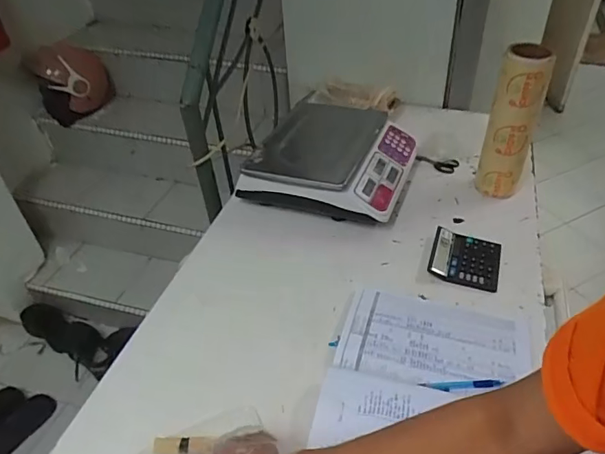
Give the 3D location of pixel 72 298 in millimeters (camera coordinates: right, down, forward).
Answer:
(-788, 247, 1733)

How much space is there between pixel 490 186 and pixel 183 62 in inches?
46.67

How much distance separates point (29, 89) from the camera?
1.725 meters

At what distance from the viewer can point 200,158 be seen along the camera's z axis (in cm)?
108.0

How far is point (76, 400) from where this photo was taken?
1.541 meters

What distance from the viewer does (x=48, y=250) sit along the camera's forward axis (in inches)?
72.29

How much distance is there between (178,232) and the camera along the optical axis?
172.5 cm

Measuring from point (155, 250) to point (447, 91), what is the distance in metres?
1.168

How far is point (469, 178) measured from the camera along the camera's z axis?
114.8 cm

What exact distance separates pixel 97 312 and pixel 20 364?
0.894 ft

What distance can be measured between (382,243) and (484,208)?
0.265 meters

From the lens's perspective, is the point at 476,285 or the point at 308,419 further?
the point at 476,285

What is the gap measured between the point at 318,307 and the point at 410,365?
0.197 metres

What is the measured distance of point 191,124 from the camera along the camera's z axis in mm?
1033

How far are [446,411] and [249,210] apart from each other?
0.654 m

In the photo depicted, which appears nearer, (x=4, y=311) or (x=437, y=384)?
(x=437, y=384)

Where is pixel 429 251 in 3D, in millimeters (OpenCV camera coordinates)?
(246, 47, 928)

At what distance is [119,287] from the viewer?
1761 millimetres

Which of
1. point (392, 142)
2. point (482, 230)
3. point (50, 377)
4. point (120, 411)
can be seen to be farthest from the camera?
point (50, 377)

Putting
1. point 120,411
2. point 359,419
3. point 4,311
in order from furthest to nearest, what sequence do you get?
point 4,311
point 120,411
point 359,419

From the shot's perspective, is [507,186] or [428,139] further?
[428,139]

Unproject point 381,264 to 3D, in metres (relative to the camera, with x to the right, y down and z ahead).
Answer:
(0.154, 0.072, 0.930)

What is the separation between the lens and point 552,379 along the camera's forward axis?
0.332m
